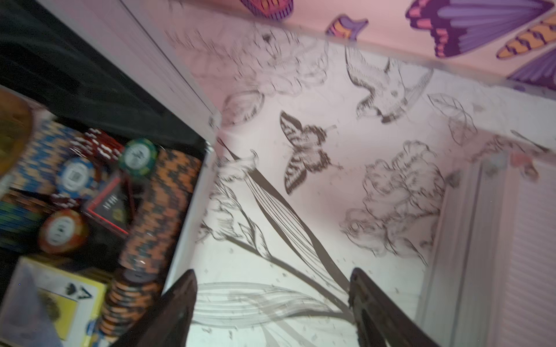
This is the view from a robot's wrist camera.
Give me the range from the camera to pixel [159, 69].
A. 5.2 centimetres
B. 11.9 centimetres
C. 18.1 centimetres
D. 7.9 centimetres
=> B
Is distance camera to pixel [318, 63] smaller than 50 centimetres?
A. Yes
B. No
=> A
Less than 30 centimetres between the lens and pixel [64, 173]?
A. Yes
B. No
=> A
closer one? pixel [495, 278] / pixel [421, 220]
A. pixel [421, 220]
B. pixel [495, 278]
=> B
depth from camera for pixel [216, 224]
A. 9.1 centimetres
B. 21.1 centimetres
C. 32.2 centimetres
D. 13.8 centimetres
=> B
